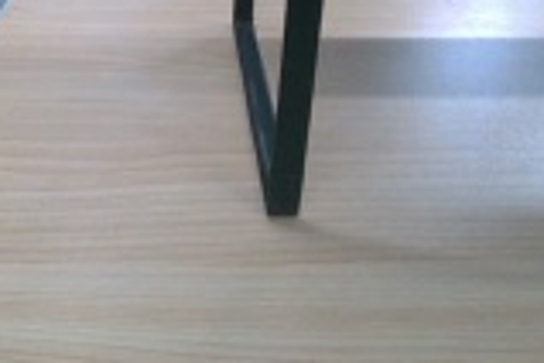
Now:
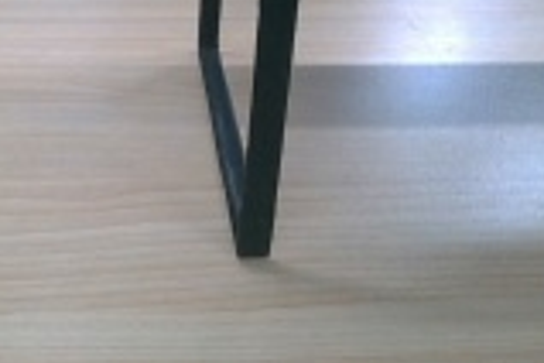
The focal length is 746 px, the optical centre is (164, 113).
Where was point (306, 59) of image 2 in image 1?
[340, 33]
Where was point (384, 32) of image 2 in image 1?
[421, 8]
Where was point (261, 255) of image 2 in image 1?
[290, 214]
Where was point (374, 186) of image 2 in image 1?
[405, 153]
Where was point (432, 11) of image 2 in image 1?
out of view
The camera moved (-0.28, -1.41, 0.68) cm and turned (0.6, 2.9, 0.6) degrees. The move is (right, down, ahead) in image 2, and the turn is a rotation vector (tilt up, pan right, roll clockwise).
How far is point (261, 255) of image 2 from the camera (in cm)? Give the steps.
Same point in image 1: (290, 214)
Lens distortion: small
With the camera's turn undone = (290, 214) rotated by (-0.6, -2.9, -0.6) degrees = (253, 220)
Disparity in y = 220 − 255 = -35 px
Pixels from centre = 220 − 113 = 107 px
Depth = (focal length × move down − pixels from centre × move ahead) / disparity = (746 × (-1.41) − 107 × 0.68) / (-35) = (-1051.86 − 72.76) / (-35) = -1124.62 / (-35) = 32.1 cm
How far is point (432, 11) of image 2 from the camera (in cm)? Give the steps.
Same point in image 1: out of view, so can't triangulate
Estimated depth ≈ 59.6 cm
